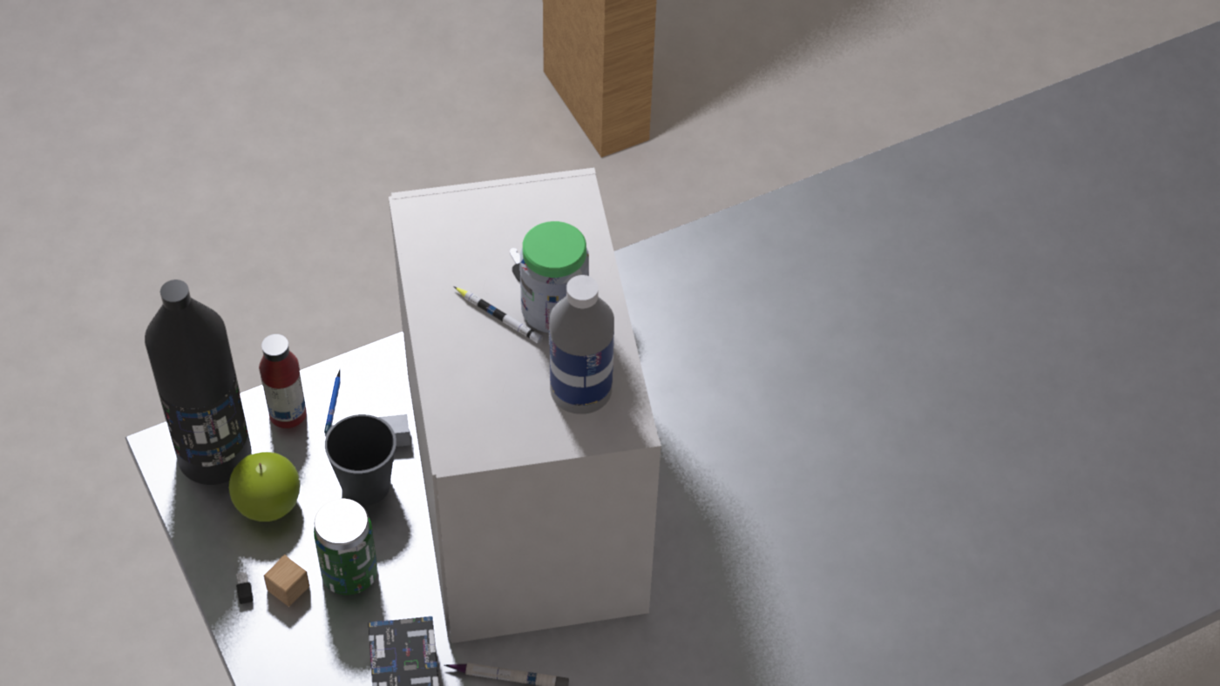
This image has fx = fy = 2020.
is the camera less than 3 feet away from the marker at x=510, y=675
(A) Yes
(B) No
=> B
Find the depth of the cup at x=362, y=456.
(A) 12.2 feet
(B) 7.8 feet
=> B
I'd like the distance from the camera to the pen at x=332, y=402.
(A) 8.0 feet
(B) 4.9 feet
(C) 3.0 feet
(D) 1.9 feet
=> A
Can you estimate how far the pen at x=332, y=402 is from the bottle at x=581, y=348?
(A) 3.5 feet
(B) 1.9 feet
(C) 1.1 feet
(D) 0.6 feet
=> B
